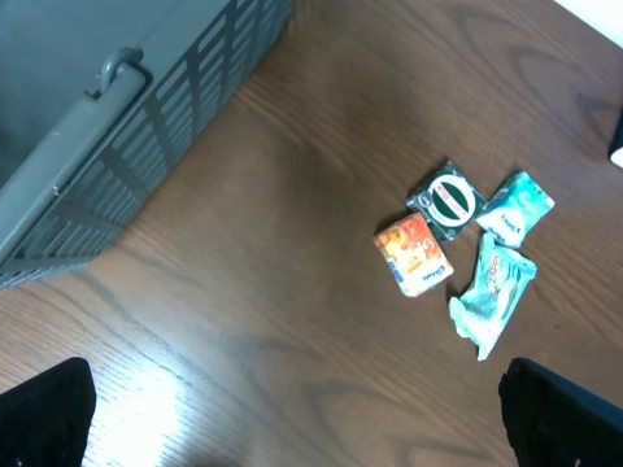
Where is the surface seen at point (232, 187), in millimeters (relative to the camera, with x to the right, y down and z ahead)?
(-83, -48, 438)

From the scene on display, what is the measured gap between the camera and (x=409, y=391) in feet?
1.471

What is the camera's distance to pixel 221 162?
17.28 inches

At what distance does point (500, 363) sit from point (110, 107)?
46.7cm

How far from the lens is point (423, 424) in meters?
0.446

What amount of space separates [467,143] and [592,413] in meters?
0.469

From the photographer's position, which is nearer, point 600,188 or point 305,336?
point 305,336

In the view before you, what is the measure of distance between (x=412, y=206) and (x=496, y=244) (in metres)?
0.104

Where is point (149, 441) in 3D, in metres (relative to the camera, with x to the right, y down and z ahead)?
(-0.155, 0.199, 0.393)

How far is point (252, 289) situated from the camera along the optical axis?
43.0 cm

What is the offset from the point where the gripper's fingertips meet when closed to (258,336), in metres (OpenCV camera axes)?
(-0.049, 0.071, 0.330)

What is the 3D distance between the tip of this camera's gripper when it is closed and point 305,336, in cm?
34.7

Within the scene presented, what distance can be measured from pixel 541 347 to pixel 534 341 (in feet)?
0.037

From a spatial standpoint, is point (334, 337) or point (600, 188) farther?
point (600, 188)

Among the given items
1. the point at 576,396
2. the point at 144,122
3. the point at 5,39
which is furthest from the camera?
the point at 5,39

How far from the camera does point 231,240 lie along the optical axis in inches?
16.99

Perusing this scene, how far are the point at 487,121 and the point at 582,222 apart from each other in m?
0.166

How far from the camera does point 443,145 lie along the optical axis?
1.610 feet

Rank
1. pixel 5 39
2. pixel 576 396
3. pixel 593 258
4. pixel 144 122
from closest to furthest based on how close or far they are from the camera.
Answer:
pixel 576 396
pixel 144 122
pixel 5 39
pixel 593 258

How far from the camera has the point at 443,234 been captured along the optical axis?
0.455m

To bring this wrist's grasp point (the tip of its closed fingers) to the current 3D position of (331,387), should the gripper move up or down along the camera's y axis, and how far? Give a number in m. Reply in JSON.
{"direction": "down", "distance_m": 0.124}

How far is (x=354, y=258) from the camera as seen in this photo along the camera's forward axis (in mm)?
454

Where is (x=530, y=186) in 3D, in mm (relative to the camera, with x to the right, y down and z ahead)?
(239, -52, 469)

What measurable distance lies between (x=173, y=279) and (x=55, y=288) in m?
0.111

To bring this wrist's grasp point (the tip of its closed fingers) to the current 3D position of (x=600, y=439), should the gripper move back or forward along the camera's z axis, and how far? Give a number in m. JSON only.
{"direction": "back", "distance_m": 0.029}

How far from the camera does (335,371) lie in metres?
0.436

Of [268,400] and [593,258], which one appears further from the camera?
[593,258]
